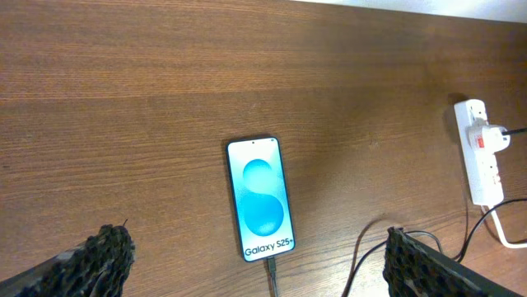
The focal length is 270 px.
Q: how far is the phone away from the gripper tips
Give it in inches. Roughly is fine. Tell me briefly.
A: The gap between the jaw tips and the phone is about 11 inches.
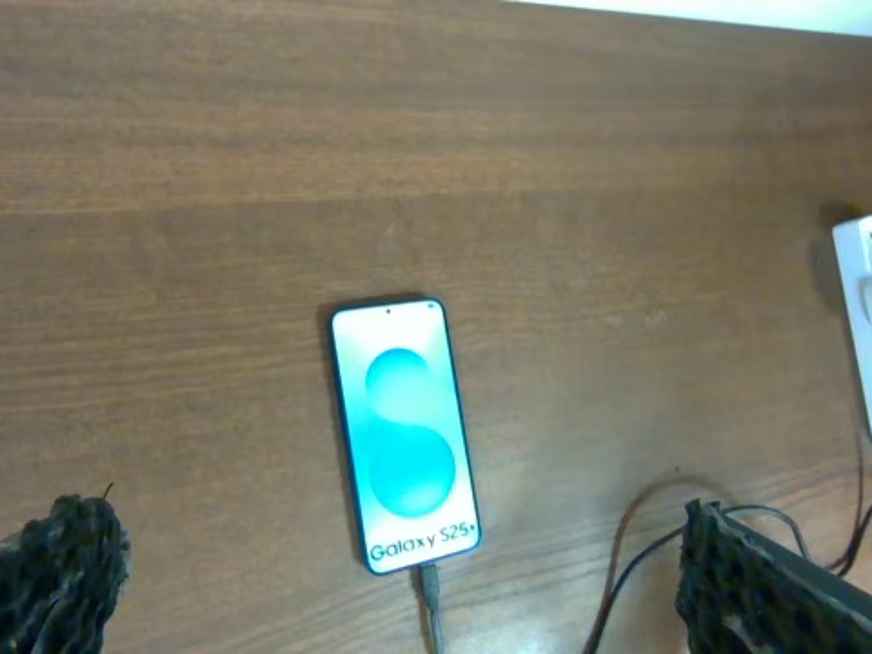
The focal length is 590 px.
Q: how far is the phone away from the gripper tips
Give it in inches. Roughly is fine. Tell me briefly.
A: The gap between the jaw tips and the phone is about 10 inches.
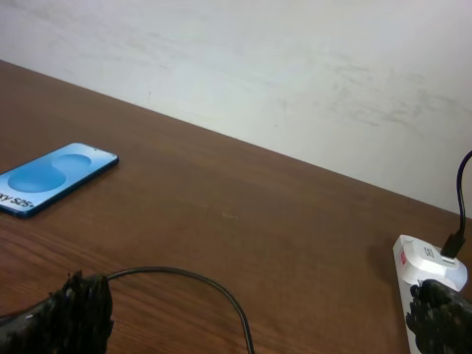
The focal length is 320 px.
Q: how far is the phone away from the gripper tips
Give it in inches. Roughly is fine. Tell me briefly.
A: The gap between the jaw tips and the phone is about 14 inches.
